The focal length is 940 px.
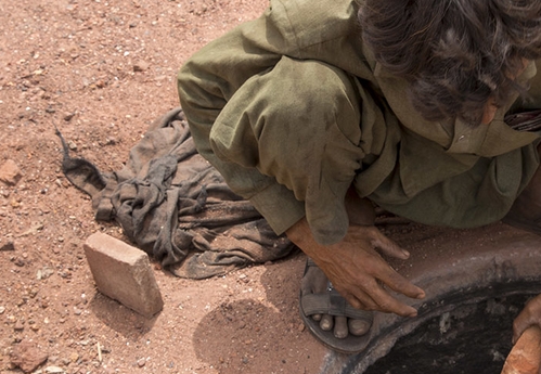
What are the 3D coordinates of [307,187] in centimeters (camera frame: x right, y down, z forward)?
(10, 0, 243)

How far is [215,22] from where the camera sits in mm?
4209

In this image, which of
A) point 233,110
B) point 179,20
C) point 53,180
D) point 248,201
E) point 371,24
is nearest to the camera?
point 371,24

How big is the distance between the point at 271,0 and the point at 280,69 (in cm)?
23

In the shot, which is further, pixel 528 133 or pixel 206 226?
pixel 206 226

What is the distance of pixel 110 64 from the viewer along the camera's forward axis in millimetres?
3988

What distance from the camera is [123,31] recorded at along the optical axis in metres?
4.16

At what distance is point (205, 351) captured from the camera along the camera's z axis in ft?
9.26

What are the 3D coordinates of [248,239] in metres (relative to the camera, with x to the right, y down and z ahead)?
(-0.07, 0.17, 3.14)

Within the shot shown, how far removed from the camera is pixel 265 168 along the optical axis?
246 cm

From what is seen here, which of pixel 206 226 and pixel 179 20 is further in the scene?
pixel 179 20

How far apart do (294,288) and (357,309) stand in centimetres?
25

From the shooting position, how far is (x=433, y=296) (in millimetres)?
2932

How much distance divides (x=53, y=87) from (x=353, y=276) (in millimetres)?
1774

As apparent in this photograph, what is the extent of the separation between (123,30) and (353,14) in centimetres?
214

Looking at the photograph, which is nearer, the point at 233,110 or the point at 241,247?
the point at 233,110

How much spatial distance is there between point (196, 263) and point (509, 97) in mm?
1452

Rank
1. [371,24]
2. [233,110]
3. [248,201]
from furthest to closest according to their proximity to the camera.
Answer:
1. [248,201]
2. [233,110]
3. [371,24]

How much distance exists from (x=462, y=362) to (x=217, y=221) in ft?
3.17

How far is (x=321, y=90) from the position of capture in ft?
7.39

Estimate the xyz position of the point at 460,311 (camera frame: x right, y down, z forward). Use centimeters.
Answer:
(62, 40, 300)

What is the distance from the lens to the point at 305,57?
2298 mm

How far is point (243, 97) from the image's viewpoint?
237 centimetres
